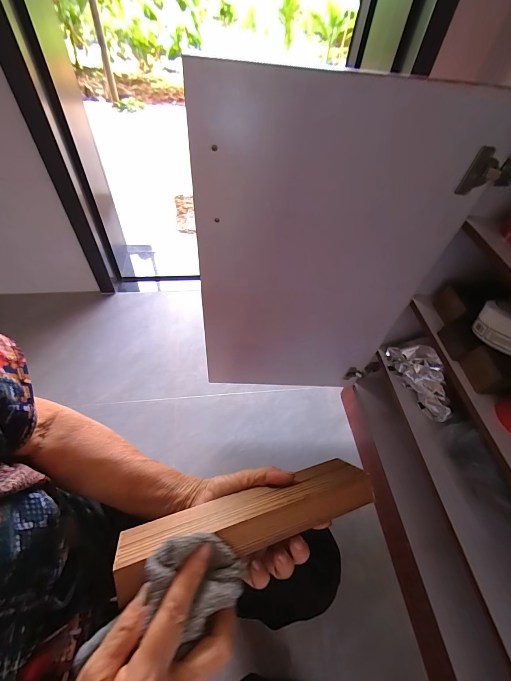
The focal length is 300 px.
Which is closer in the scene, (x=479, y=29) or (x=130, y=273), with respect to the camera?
(x=479, y=29)

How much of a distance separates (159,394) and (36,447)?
600mm

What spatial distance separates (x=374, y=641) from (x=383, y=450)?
1.191 ft

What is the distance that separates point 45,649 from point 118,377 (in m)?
0.734

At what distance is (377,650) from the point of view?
584 mm

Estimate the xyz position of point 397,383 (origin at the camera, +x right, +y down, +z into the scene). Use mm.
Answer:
(308, 94, 659)

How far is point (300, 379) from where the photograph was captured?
0.809m

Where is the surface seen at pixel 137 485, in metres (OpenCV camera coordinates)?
(-0.121, 0.149, 0.311)

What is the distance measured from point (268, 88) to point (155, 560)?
1.501ft

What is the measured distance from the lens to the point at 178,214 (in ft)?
5.279

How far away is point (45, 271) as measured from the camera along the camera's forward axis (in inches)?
41.26

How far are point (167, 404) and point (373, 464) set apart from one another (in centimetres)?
58.0

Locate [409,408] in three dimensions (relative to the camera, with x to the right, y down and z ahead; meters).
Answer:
(0.322, 0.143, 0.634)

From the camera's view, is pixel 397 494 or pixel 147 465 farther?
pixel 397 494

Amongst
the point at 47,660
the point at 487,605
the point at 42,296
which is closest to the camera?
the point at 47,660

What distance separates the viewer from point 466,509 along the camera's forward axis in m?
0.534

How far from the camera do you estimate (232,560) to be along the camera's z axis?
0.822 ft

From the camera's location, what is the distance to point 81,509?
33.4 cm

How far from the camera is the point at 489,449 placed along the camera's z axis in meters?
0.491

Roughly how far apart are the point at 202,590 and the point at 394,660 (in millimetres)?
625

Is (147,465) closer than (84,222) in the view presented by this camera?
Yes

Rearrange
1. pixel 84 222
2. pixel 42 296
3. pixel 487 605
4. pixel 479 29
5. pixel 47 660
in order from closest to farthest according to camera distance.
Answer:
pixel 47 660 → pixel 487 605 → pixel 479 29 → pixel 84 222 → pixel 42 296

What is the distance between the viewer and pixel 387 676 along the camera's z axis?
0.567 m
